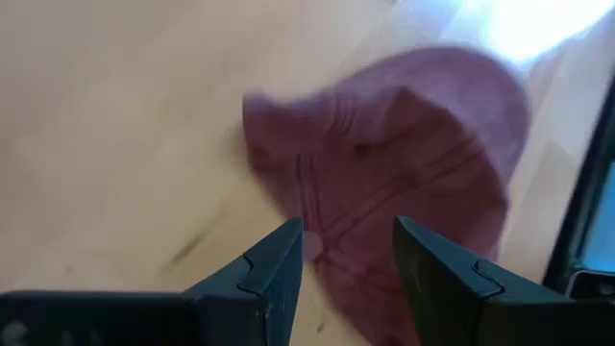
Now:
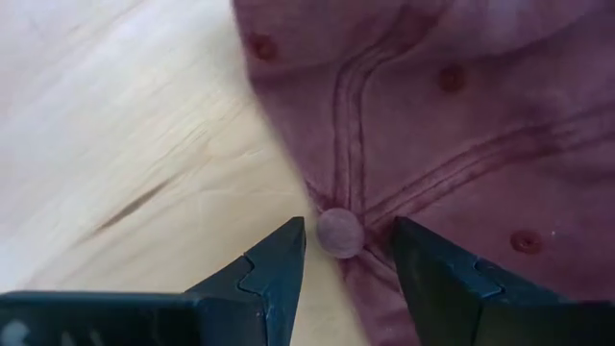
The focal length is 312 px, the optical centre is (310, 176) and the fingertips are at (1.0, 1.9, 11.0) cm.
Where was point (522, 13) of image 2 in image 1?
[388, 115]
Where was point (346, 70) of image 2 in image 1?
[302, 153]
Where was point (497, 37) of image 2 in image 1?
[373, 128]
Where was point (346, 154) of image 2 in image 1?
[308, 199]
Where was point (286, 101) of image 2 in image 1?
[271, 173]
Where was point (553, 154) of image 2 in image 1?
[419, 186]
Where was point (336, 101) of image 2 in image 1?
[299, 171]
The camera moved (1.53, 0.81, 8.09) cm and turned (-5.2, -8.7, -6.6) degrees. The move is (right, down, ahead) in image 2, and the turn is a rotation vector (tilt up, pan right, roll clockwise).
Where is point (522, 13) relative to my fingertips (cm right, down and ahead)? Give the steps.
In image 1: (388, 115)
Lens distortion: small
Corrected for the turn = (388, 115) rotated by (5.2, 8.7, 6.6) degrees = (452, 94)
Disparity in y = 94 − 13 = 81 px
Pixels from centre = 94 − 176 = -82 px
Depth = (focal length × move down − pixels from centre × move ahead) ÷ disparity = (312 × 0.81 − (-82) × 8.09) ÷ 81 = (252.72 − (-663.38)) ÷ 81 = 916.1 ÷ 81 = 11.3 cm
Right of the camera ≈ 7.8 cm
Down from the camera ≈ -6.0 cm
Offset = (right, down, depth) − fingertips = (7.8, -6.0, 11.3) − (1.0, 1.9, 11.0) = (6.8, -7.9, 0.3) cm
Between the fingers? no
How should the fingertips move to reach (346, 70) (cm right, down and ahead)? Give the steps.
In image 1: (302, 153)
Lens distortion: small
Corrected for the turn = (302, 153) rotated by (5.2, 8.7, 6.6) degrees = (354, 126)
Disparity in y = 126 − 70 = 56 px
Pixels from centre = 126 − 176 = -50 px
Depth = (focal length × move down − pixels from centre × move ahead) ÷ disparity = (312 × 0.81 − (-50) × 8.09) ÷ 56 = (252.72 − (-404.5)) ÷ 56 = 657.22 ÷ 56 = 11.7 cm
Right of the camera = (x − centre x) × depth ÷ focal length = (346 − 310) × 11.7 ÷ 312 = 1.3 cm
Down from the camera = (y − centre y) × depth ÷ focal length = (70 − 176) × 11.7 ÷ 312 = -4.0 cm
Offset = (right, down, depth) − fingertips = (1.3, -4.0, 11.7) − (1.0, 1.9, 11.0) = (0.3, -5.9, 0.7) cm
Between the fingers? no
